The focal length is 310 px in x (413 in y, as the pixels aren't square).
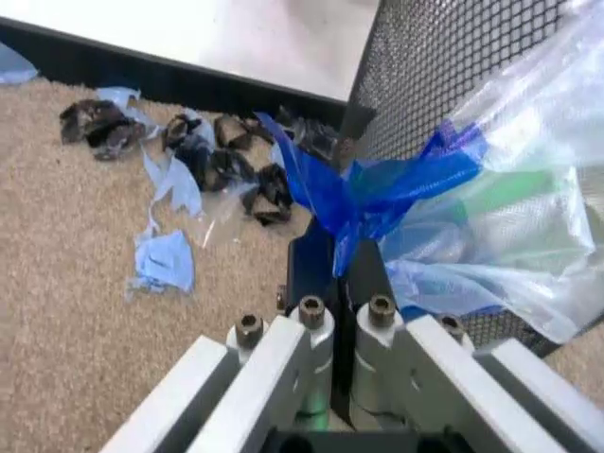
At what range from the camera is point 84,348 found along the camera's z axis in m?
0.243

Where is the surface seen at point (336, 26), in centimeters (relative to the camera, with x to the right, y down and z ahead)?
(5.0, -21.6, 44.4)

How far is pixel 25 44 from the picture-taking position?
1.161 ft

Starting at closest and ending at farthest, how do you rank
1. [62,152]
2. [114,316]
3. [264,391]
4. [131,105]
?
[264,391] → [114,316] → [62,152] → [131,105]

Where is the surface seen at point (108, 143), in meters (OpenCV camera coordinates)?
(-0.227, -0.073, 0.355)

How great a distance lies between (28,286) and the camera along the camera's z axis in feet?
0.830

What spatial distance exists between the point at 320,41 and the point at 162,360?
37.7 centimetres

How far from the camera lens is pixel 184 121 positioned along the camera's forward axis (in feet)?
1.293

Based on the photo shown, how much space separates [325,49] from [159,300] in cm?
34.8

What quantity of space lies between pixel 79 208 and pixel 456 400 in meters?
0.355

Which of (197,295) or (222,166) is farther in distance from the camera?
(222,166)

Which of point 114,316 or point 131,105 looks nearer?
point 114,316

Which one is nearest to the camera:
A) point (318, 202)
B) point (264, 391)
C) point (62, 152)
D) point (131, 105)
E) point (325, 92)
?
point (264, 391)

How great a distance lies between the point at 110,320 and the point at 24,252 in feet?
0.297

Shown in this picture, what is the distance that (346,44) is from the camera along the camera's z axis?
46.2cm

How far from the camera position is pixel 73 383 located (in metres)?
0.229

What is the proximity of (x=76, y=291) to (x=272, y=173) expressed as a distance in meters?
0.243

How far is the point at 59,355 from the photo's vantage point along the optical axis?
0.235 m

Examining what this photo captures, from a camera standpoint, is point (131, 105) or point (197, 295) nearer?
point (197, 295)

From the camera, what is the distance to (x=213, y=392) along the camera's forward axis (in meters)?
0.069

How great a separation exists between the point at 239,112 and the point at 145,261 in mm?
243

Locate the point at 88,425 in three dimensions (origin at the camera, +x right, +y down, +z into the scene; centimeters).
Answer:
(-15.6, 10.9, 22.0)

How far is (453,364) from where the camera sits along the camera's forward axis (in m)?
0.064
